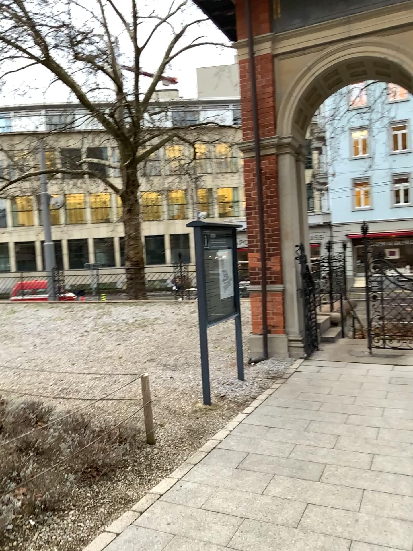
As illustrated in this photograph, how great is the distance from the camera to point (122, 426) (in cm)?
355

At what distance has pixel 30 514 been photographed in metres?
2.76

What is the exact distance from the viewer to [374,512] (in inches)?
105

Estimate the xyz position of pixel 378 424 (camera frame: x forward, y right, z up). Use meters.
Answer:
(4.07, 1.54, -1.37)

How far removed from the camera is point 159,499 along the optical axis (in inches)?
114

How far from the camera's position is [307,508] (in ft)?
8.97

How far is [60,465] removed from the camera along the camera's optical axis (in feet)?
10.1

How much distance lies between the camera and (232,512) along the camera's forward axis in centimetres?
271

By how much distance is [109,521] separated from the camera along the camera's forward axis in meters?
2.69

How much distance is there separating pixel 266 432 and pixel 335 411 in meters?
0.89

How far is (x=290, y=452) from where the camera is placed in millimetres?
3539

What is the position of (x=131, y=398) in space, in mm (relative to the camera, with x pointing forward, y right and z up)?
(4770, -775, -1340)

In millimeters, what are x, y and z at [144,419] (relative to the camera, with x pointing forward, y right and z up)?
(3764, -505, -1234)

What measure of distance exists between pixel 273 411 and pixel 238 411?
1.13ft
